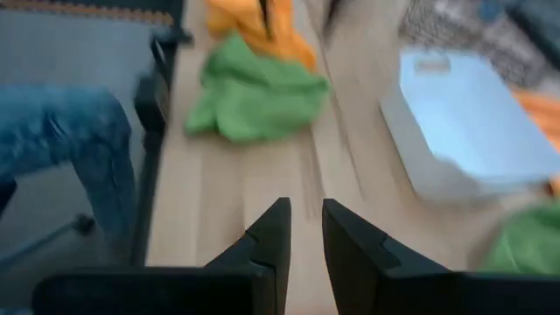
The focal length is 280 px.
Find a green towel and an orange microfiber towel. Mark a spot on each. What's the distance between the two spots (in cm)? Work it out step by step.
Green towel: pixel (263, 94), depth ≈ 33.1 cm
Orange microfiber towel: pixel (232, 14), depth ≈ 42.9 cm
Offset across the image ≈ 15.5 cm
Depth offset = 42.9 - 33.1 = 9.8 cm
Straight-line distance = √(offset across the image² + depth offset²) = √(15.5² + 9.8²) = 18.3 cm
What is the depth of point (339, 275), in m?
0.084
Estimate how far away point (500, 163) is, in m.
0.365
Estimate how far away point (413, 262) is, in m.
0.061
